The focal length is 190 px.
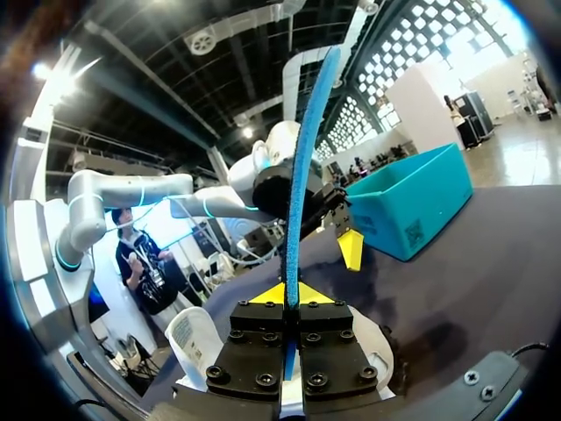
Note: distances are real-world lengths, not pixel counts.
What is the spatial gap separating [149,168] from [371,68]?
8232 mm

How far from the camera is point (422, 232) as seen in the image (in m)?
0.29

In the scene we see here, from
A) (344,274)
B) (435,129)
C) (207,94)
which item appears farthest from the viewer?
(207,94)

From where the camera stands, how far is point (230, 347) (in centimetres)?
5.8

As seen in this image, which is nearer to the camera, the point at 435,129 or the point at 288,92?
the point at 435,129

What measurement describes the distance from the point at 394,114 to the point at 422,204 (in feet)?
20.85

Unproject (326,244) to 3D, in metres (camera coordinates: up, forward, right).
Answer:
(-0.103, 0.656, 0.121)

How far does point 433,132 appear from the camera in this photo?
3.56 meters

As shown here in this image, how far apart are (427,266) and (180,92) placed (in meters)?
5.54

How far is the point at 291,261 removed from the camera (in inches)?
3.52

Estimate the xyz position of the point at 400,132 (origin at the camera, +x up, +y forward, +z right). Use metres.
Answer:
(2.754, 4.937, 3.558)

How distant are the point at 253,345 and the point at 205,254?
177.26 inches

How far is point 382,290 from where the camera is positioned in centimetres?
26.5

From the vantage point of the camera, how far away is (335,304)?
83mm

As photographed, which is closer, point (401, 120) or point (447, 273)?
point (447, 273)

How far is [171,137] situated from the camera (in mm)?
4450

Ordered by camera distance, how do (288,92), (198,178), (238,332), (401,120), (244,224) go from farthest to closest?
1. (198,178)
2. (288,92)
3. (401,120)
4. (244,224)
5. (238,332)

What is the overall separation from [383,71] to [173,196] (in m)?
6.55

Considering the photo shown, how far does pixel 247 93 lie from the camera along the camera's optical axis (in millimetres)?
4733

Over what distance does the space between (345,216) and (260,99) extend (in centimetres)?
648.9

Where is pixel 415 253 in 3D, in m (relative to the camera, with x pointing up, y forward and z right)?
(-0.071, 0.290, 0.234)

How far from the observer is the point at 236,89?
4.38 m

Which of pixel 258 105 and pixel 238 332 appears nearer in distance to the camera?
pixel 238 332
